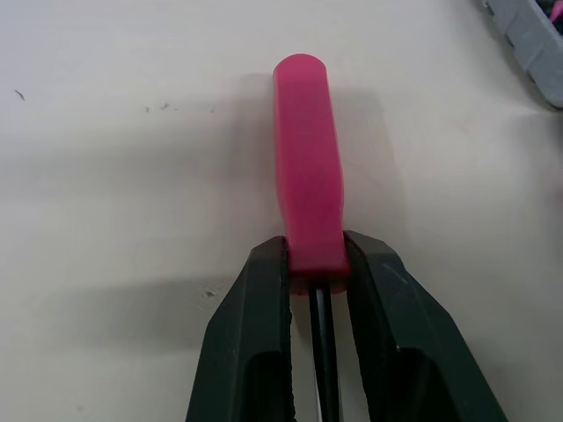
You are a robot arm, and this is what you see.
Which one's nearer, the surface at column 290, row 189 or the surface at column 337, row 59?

the surface at column 290, row 189

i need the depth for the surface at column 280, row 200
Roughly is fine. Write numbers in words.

ten centimetres

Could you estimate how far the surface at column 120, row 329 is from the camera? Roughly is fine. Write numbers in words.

nine centimetres

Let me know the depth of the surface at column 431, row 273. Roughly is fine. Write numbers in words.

ten centimetres

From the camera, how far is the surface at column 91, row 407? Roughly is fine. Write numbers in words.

eight centimetres

